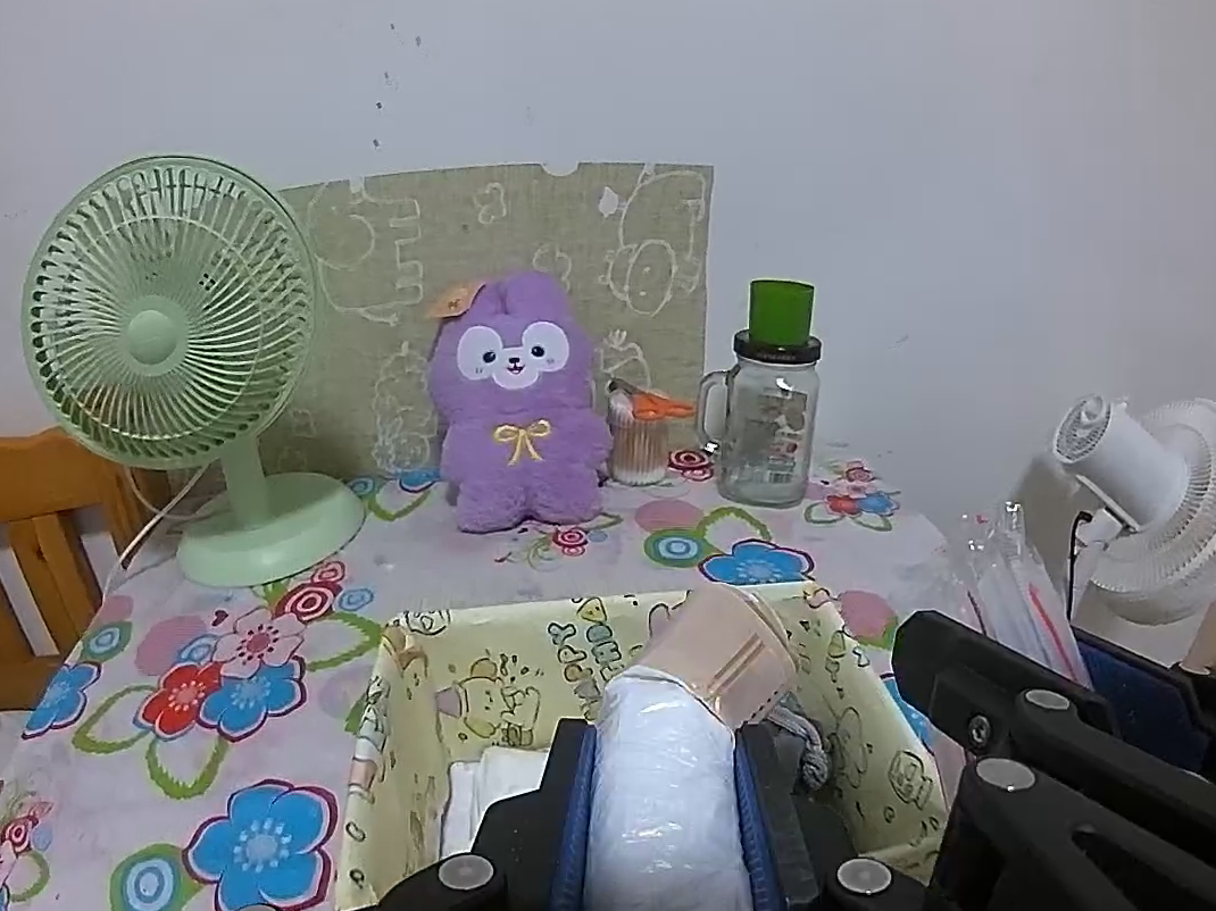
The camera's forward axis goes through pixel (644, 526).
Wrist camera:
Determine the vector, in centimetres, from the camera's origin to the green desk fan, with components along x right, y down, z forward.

(-29.0, -16.4, 32.2)

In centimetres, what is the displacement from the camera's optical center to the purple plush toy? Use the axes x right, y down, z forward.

(-10.0, -8.8, 52.5)

